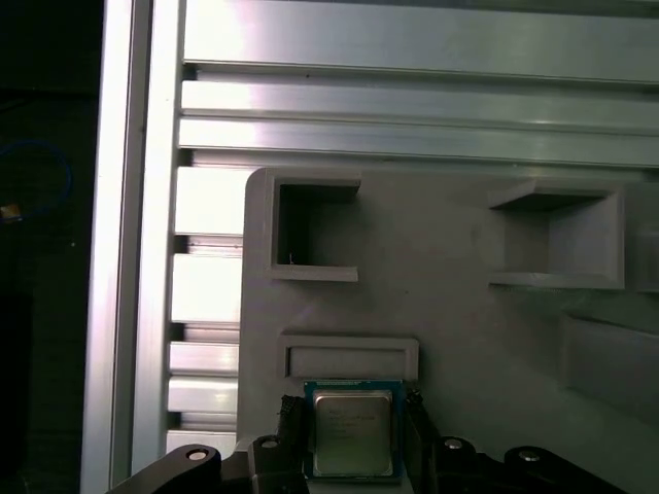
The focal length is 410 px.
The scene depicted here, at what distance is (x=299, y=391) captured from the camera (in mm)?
169

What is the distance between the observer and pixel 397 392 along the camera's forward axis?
0.146 m

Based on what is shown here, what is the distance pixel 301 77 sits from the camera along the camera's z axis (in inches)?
7.46

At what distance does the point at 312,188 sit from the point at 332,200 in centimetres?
2.2

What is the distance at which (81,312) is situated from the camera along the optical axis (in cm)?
101.7

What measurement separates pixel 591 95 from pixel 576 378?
0.131 m

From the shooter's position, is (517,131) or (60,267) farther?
(60,267)

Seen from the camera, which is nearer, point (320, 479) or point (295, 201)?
point (320, 479)

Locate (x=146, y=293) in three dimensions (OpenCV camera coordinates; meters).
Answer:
(-0.083, 0.019, 0.184)

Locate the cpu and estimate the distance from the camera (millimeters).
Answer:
(351, 431), 141 millimeters

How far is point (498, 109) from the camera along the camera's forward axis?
18.9 centimetres

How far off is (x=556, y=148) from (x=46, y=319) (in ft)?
3.880

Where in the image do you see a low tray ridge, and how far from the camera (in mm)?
(350,357), 168 mm

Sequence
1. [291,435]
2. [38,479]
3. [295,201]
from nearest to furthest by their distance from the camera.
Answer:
[291,435] < [295,201] < [38,479]

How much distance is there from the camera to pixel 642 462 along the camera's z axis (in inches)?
7.07

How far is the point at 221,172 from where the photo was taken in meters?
0.186

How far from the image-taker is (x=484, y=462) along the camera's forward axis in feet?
0.341

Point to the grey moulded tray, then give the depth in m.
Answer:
(463, 308), 0.179 m

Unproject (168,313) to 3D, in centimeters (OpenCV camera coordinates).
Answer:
(-7.4, 2.8, 18.5)

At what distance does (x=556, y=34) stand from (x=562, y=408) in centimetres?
17.3
